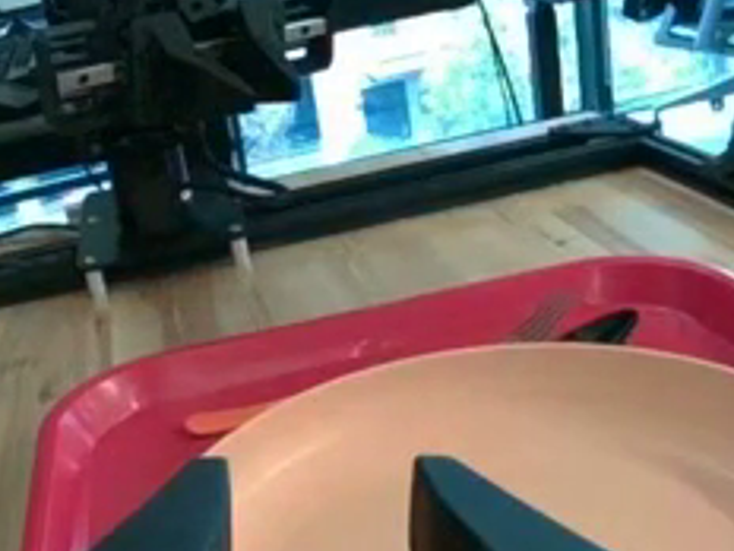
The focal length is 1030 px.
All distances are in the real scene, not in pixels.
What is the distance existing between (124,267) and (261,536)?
0.375 metres

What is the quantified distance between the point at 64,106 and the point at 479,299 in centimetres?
25.0

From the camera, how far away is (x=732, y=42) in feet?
11.387

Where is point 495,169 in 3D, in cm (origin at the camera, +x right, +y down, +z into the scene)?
(9.4, -8.0, 80.8)

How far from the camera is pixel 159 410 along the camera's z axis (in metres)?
0.524

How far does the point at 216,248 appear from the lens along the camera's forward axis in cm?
74.4

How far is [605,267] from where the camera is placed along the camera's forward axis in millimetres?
580

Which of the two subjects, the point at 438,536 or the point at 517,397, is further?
the point at 517,397

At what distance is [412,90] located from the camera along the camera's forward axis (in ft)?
10.475

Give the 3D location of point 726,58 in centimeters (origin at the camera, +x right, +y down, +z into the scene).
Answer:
(113.3, -69.0, 351.3)

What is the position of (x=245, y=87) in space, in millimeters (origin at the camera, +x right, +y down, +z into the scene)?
(-64, -96, 531)

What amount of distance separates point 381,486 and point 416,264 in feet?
0.922

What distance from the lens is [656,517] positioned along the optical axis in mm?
387

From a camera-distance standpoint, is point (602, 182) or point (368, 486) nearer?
point (368, 486)

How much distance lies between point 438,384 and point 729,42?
3315 mm

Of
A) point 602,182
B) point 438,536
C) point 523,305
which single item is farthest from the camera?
point 602,182

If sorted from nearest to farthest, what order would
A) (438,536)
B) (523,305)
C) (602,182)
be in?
1. (438,536)
2. (523,305)
3. (602,182)

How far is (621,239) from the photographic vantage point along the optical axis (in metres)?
0.677

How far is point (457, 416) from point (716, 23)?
3302mm

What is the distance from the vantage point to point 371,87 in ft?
10.411

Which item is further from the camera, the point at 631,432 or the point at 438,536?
the point at 631,432

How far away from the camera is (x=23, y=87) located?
1058 mm

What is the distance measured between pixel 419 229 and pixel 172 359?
0.260 meters
